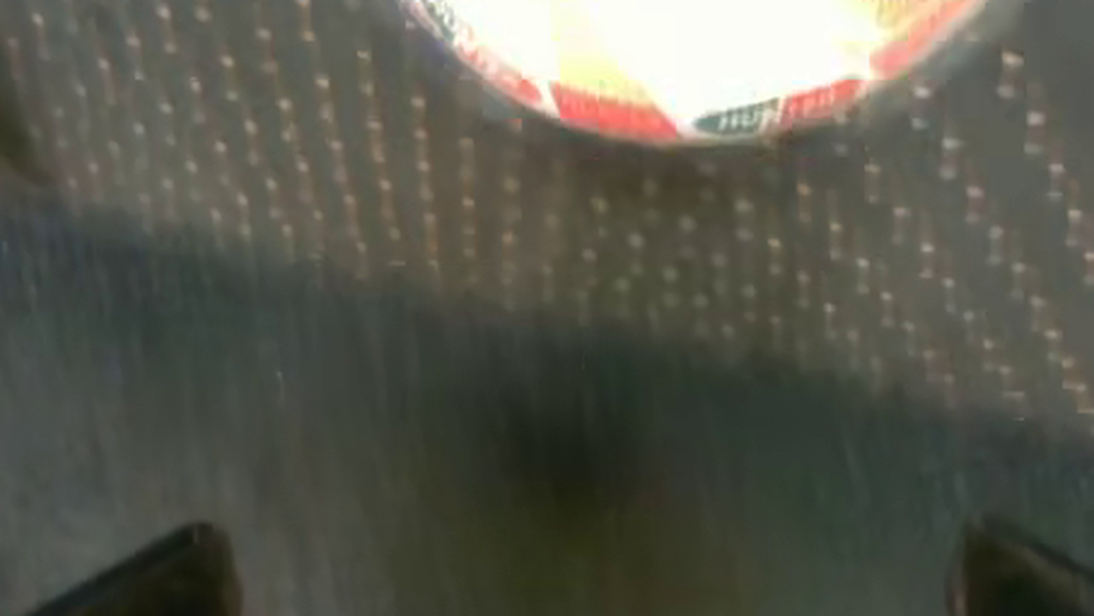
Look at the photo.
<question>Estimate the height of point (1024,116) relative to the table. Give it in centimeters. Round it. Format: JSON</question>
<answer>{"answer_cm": 13}</answer>
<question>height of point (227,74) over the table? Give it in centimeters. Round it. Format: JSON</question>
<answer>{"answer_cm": 9}</answer>
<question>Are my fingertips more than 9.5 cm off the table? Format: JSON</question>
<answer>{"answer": true}</answer>
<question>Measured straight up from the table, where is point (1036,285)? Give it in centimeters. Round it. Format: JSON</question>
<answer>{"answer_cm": 7}</answer>
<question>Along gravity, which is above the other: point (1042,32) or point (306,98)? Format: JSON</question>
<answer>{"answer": "point (1042,32)"}</answer>
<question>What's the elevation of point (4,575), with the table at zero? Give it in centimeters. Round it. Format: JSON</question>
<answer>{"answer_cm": 0}</answer>
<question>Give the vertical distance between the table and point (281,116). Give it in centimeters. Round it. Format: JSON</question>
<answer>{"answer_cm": 7}</answer>
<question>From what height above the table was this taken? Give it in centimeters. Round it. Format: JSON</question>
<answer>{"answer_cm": 25}</answer>
